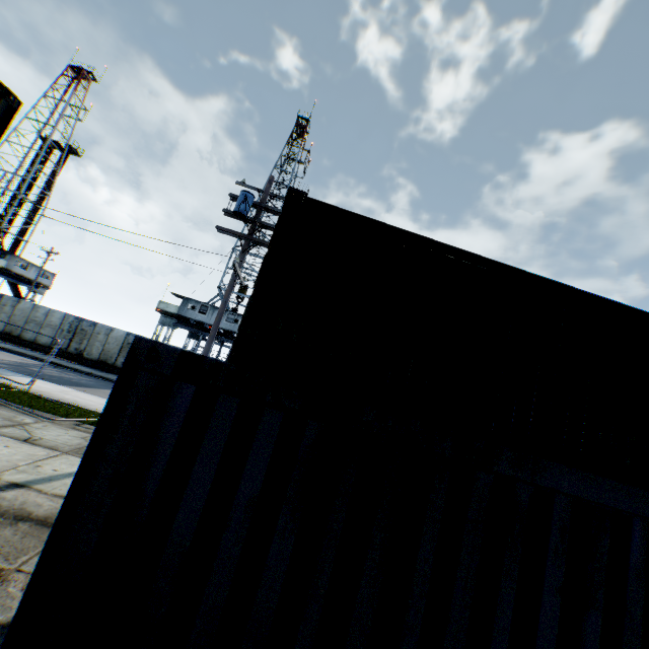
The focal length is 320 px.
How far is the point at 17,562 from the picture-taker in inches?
158

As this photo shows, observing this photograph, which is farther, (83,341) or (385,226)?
(83,341)

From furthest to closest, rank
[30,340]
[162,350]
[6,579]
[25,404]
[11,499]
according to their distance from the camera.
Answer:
[30,340], [25,404], [11,499], [6,579], [162,350]

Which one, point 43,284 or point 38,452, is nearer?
point 38,452

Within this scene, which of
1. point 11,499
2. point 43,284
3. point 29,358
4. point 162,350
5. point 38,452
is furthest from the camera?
point 43,284

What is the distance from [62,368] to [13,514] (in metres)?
21.0

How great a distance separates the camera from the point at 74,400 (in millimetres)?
13125

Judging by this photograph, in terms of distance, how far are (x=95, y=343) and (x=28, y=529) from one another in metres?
25.0

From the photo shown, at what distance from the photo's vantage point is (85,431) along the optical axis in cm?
968

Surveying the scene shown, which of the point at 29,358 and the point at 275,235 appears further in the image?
the point at 29,358

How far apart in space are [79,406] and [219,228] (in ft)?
28.6

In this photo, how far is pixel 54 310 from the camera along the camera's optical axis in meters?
25.6

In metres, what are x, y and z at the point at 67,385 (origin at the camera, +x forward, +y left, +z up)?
(16.53, 13.10, -3.13)

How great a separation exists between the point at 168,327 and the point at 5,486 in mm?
27461

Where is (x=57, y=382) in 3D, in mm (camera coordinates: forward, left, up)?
(16516, 13600, -2968)

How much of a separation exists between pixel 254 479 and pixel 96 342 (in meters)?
29.3

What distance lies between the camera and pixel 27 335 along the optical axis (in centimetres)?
2505

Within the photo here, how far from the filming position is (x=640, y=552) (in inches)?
87.8

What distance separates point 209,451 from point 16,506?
5.54 metres

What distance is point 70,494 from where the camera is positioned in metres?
1.85

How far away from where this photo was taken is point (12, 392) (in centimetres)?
1118

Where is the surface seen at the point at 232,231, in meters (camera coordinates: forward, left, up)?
(11.03, 3.12, 3.15)

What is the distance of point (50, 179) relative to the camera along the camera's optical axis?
4353 cm
